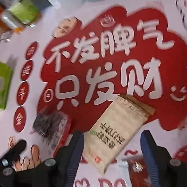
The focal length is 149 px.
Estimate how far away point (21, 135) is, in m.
0.294
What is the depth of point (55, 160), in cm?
7.8
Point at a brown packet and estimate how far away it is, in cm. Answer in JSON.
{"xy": [142, 183], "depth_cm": 18.1}
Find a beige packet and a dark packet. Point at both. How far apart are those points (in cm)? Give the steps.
Beige packet: at (116, 134), depth ~ 21.7 cm
Dark packet: at (53, 125), depth ~ 26.5 cm
Gap across the image ~ 11.8 cm
Depth gap = 26.5 - 21.7 = 4.8 cm
Distance = sqrt(gap across the image**2 + depth gap**2) = sqrt(11.8**2 + 4.8**2) = 12.7 cm
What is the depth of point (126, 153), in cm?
21.7
